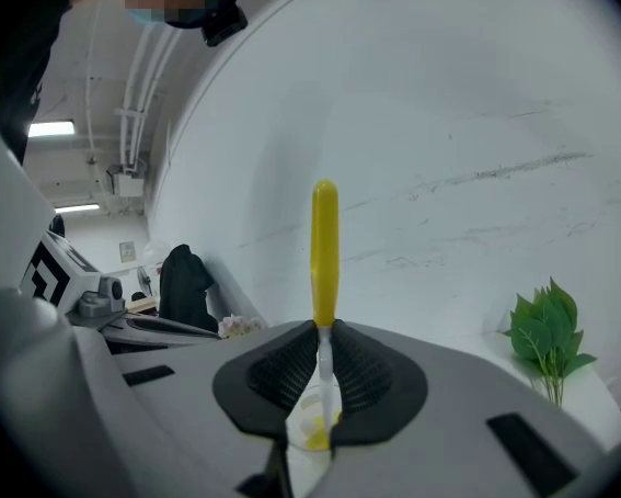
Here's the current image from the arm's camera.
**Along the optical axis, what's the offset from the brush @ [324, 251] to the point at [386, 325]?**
25.6 cm

